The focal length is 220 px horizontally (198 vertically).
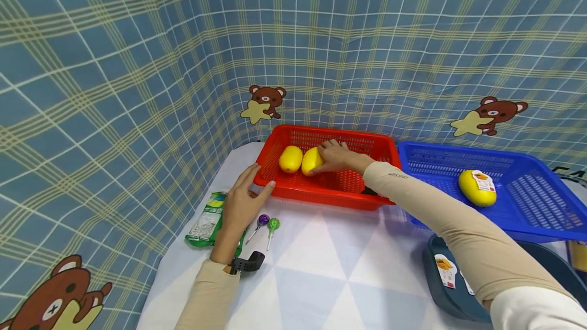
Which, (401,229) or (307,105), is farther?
(307,105)

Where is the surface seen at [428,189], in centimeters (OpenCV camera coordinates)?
(22.1, 4.5, 36.2)

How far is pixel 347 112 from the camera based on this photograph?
66.2 cm

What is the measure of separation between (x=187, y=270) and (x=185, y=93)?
0.392 metres

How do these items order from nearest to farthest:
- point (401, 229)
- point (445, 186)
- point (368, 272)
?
point (368, 272) < point (401, 229) < point (445, 186)

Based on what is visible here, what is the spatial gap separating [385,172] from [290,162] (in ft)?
0.897

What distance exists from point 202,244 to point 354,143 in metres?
0.553

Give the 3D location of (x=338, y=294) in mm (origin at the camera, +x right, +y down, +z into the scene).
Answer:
(82, 275, 415)

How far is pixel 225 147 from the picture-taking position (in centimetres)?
63.9

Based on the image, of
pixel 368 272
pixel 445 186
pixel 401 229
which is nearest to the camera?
pixel 368 272

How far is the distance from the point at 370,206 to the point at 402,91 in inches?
13.91

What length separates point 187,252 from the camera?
464mm

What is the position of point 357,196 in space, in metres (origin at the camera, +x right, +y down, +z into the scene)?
(0.133, 0.075, 0.466)

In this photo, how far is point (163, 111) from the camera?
366 millimetres

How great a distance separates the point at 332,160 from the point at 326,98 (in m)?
0.214

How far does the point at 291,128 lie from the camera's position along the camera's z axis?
66.4 centimetres

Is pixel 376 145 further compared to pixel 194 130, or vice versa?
pixel 376 145

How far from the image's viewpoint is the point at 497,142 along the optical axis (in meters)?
0.631

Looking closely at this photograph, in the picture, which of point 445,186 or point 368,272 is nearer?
point 368,272

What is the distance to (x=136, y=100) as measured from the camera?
31.1 centimetres

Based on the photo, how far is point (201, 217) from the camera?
0.509m

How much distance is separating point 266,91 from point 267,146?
18.0cm

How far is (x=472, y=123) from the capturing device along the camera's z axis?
24.24 inches
